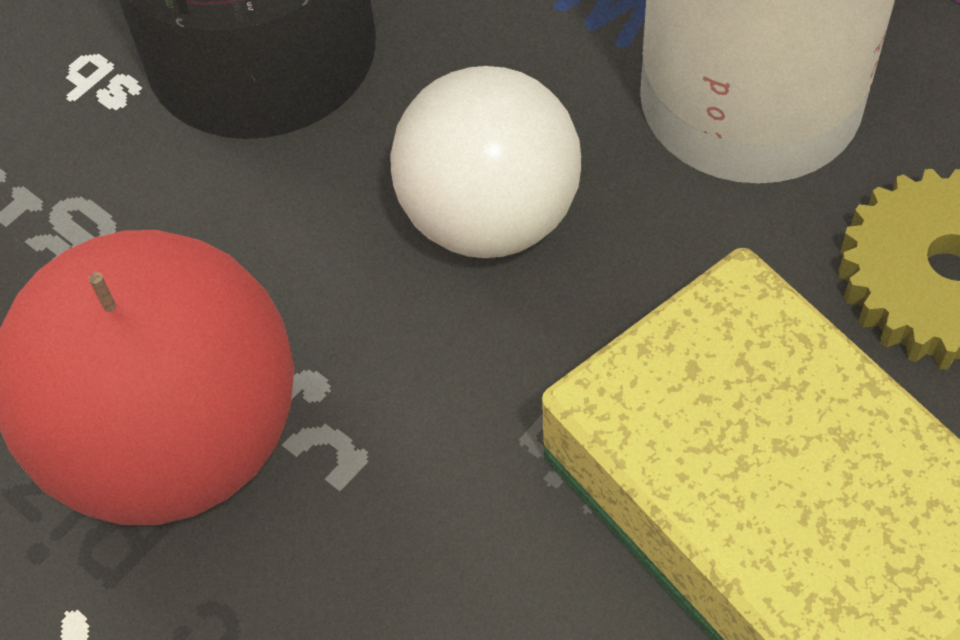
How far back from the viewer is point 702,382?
0.298 meters

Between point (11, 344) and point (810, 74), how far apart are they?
175 millimetres

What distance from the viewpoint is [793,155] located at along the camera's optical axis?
349 millimetres

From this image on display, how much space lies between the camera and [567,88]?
0.375 m

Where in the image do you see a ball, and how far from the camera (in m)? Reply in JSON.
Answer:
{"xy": [485, 161], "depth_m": 0.316}

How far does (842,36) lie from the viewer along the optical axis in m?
0.316

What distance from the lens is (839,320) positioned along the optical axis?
0.337 meters

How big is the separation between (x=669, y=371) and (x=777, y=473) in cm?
3.0

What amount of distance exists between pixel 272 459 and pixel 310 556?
0.025 meters

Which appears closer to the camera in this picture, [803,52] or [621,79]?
[803,52]

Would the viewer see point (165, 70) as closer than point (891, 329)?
No

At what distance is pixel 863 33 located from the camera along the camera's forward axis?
320mm

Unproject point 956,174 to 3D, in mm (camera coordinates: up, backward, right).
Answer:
(34, -346, 110)

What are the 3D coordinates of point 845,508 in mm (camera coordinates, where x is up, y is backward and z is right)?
(-36, -283, 69)

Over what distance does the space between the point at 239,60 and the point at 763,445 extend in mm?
150

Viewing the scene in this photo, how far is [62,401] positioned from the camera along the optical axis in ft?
0.912

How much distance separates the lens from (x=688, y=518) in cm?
28.3

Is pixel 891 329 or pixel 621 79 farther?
pixel 621 79
